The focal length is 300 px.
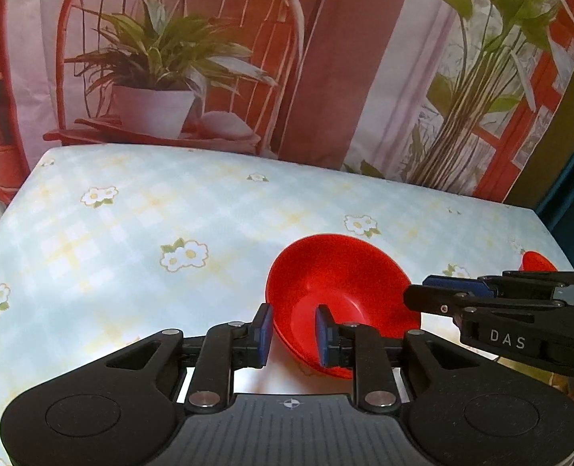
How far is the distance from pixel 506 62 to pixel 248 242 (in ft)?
1.575

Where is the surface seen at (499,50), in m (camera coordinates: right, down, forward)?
(0.328, -0.288, 0.311)

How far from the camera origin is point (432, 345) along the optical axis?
8.0 cm

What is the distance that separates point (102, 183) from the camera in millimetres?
297

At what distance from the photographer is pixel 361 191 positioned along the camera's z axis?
1.263 ft

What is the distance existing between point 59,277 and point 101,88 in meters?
0.319

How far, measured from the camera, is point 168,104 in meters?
0.393

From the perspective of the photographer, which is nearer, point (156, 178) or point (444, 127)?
point (156, 178)

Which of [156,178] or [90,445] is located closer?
[90,445]

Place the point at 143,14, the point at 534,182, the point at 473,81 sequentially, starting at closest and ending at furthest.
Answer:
the point at 143,14 → the point at 473,81 → the point at 534,182

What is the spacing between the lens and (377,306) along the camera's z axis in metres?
0.217

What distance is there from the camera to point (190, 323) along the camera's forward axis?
21.2cm

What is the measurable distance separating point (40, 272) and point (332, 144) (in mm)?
434

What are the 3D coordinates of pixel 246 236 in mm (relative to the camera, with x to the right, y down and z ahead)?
(-39, 3, 288)

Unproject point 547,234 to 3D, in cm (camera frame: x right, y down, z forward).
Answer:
(55.5, 0.1, 45.7)

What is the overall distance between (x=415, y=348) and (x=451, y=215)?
38.6 cm

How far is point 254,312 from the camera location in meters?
0.232

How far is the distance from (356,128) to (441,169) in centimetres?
18.2

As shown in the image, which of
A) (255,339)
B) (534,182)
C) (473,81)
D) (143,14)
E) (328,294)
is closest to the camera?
(255,339)

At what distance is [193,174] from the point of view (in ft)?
1.112

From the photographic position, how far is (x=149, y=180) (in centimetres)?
31.6

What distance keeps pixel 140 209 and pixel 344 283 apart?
212 millimetres

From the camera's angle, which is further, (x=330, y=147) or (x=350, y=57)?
(x=330, y=147)
